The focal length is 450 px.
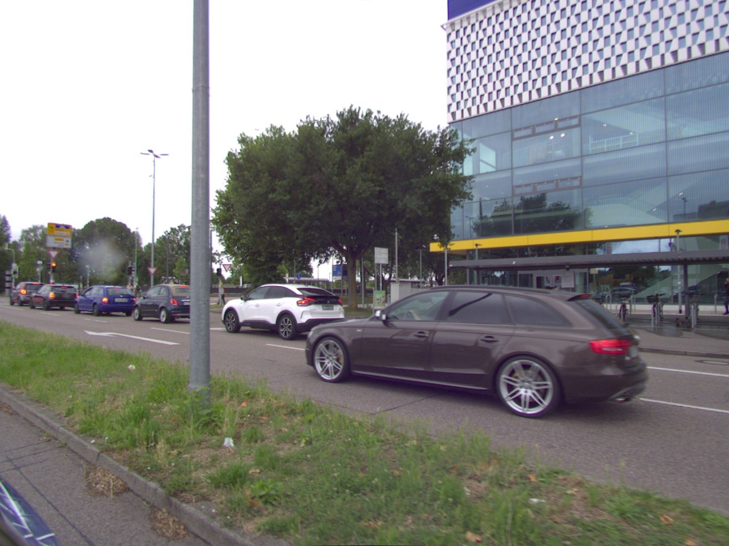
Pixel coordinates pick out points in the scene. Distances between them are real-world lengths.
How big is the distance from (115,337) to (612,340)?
11.9 metres

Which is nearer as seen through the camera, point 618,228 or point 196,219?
point 196,219

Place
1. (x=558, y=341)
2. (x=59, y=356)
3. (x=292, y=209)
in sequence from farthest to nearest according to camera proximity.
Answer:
(x=292, y=209), (x=59, y=356), (x=558, y=341)

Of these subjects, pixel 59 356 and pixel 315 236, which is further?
pixel 315 236

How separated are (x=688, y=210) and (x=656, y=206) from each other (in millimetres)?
1805

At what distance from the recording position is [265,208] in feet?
75.9

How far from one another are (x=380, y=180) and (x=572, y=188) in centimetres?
1804

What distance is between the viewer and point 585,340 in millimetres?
4496

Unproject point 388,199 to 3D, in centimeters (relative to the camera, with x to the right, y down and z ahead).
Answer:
(118, -349, 2203)

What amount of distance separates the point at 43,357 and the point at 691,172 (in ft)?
111

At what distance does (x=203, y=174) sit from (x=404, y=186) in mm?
20159

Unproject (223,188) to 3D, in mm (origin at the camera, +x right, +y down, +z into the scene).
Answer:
(-14577, -8447, 46865)

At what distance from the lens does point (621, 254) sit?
16541mm

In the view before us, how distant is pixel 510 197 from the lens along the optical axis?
35.6 meters

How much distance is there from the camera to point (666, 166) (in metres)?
29.2

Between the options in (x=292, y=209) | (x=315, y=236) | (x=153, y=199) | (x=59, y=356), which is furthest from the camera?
(x=153, y=199)

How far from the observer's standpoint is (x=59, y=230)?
36.8 m

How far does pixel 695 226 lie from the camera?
2802cm

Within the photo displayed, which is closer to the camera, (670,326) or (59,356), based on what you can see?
(670,326)

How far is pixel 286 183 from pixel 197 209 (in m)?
18.4

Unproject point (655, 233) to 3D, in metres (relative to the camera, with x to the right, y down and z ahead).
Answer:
(18.91, -2.49, 29.33)

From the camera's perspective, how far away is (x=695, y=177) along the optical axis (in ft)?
92.1

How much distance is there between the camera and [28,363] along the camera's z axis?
6987 mm
